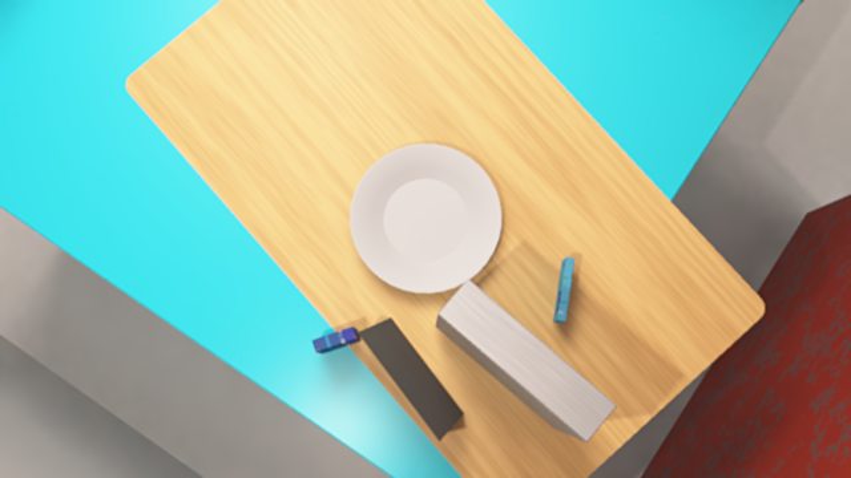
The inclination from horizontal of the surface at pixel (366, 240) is 28 degrees.
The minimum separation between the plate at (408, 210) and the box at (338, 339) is 0.06 m.
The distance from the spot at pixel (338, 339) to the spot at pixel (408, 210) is 0.18 m.
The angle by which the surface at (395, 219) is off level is 0 degrees.
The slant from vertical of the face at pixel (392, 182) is 65 degrees.
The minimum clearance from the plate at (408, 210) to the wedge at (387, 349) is 0.04 m.
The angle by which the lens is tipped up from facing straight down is 8 degrees.
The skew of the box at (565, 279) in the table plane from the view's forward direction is 9 degrees.
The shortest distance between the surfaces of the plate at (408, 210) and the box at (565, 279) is 0.08 m.
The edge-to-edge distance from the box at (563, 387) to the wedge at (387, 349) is 0.03 m.
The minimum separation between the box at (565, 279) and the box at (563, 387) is 0.05 m.
